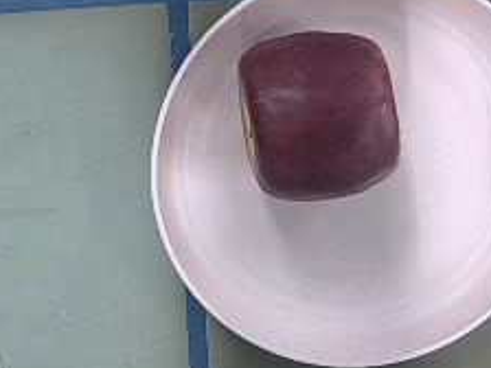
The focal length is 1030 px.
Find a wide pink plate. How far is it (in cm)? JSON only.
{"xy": [481, 220], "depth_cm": 50.8}
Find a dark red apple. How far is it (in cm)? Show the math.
Location: (323, 112)
Endpoints: (306, 30), (331, 197)
Apparent size = √((331 − 306)² + (197 − 30)²) = 169 px
Real size ≈ 7.3 cm
Distance = focal length × real size / apparent size = 1030 × 7.3 / 169 = 44.5 cm
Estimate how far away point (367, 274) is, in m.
0.52
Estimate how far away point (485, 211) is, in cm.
50.8
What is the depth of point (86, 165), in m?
0.51
